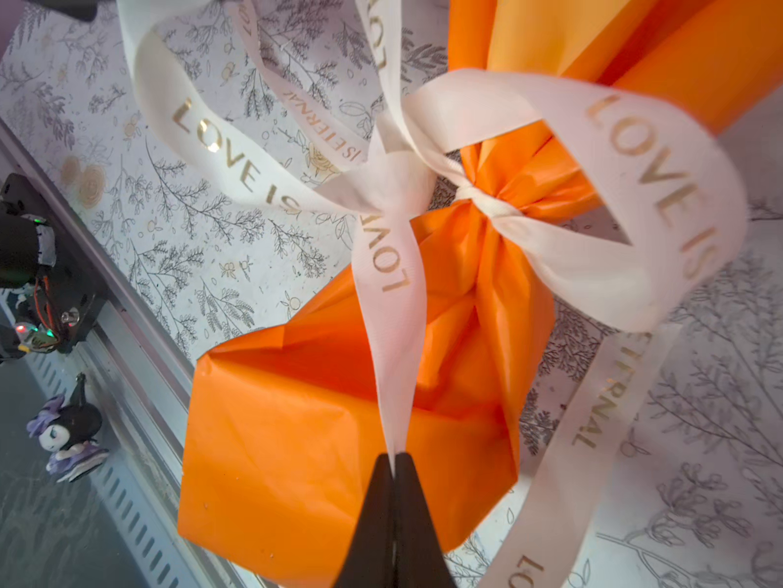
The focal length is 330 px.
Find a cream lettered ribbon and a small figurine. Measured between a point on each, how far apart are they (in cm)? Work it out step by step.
Cream lettered ribbon: pixel (467, 115), depth ≈ 11.4 cm
Small figurine: pixel (66, 427), depth ≈ 24.2 cm
Difference across the image ≈ 30.8 cm
Depth difference = 24.2 − 11.4 = 12.8 cm
Distance = √(difference across the image² + depth difference²) = √(30.8² + 12.8²) = 33.4 cm
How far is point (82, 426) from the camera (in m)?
0.251
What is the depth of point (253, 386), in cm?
12.1
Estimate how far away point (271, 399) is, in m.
0.120
